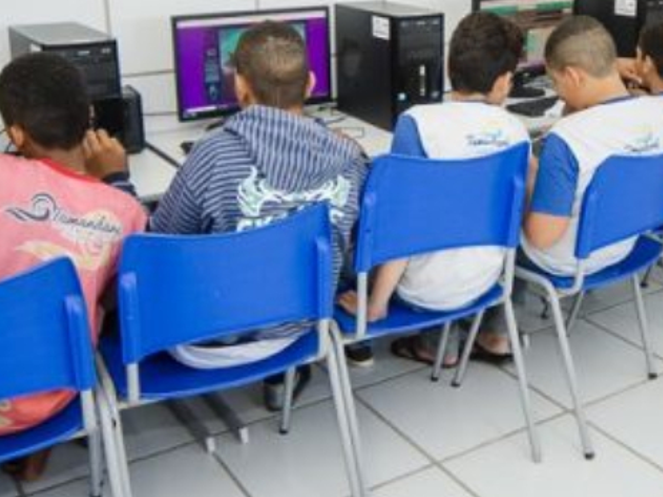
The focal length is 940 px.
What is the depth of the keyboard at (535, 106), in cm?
319.7
